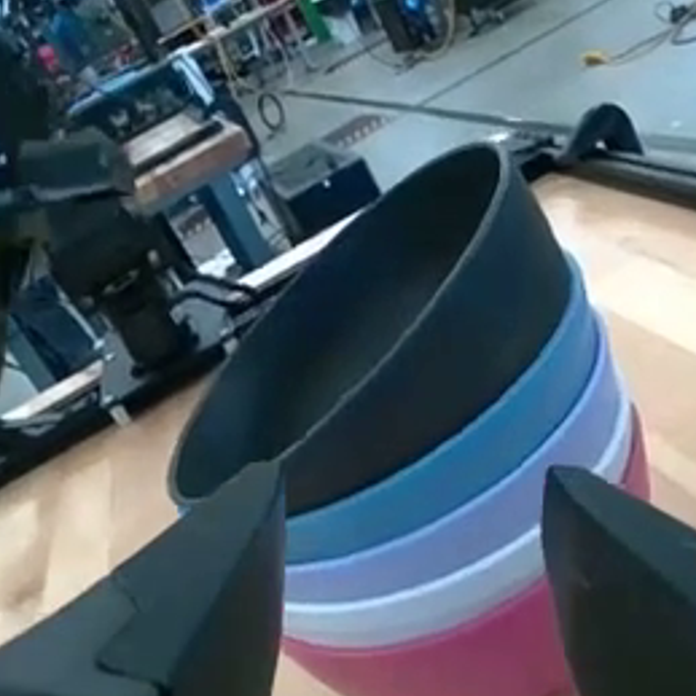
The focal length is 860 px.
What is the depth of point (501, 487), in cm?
21.8
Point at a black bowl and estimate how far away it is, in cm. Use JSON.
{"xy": [452, 334], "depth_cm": 20.9}
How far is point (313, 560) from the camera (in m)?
0.221
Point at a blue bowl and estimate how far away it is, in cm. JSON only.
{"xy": [471, 460], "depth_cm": 21.3}
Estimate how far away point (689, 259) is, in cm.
51.4
